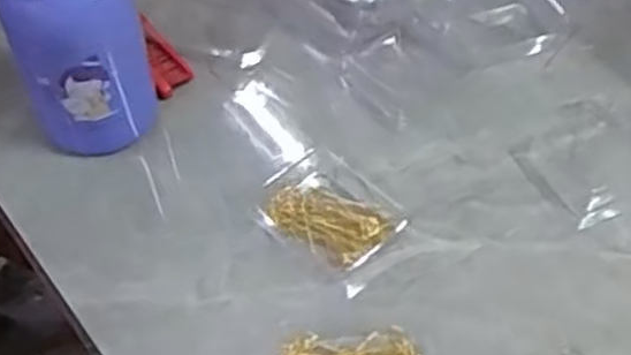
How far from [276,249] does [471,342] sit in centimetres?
12.5

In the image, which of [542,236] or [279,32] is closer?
[542,236]

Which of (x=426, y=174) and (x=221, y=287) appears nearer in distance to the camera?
(x=221, y=287)

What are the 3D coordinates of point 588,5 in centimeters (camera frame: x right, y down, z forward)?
(20.3, -12.8, 61.5)

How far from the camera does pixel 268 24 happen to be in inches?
23.93

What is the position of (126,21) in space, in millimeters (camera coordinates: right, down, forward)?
(-111, -92, 493)

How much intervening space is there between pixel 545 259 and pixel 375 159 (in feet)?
0.409

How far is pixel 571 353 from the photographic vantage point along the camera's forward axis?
1.476 ft

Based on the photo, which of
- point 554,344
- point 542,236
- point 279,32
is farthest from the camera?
point 279,32

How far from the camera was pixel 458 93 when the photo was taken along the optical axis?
0.577 metres

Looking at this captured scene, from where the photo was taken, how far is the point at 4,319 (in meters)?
0.869

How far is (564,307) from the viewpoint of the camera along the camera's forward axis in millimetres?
468

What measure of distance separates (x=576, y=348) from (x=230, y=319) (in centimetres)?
18.9

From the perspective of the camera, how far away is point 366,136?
555 mm

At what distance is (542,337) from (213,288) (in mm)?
186

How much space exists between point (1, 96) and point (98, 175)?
0.111 meters

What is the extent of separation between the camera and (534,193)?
0.520m

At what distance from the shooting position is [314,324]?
1.527 ft

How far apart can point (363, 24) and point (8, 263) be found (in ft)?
1.490

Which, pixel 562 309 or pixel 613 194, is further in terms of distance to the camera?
pixel 613 194

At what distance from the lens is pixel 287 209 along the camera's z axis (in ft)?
1.685

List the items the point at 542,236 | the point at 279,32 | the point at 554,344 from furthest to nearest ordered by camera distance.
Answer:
1. the point at 279,32
2. the point at 542,236
3. the point at 554,344

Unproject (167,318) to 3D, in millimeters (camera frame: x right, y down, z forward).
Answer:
(-82, 78, 471)
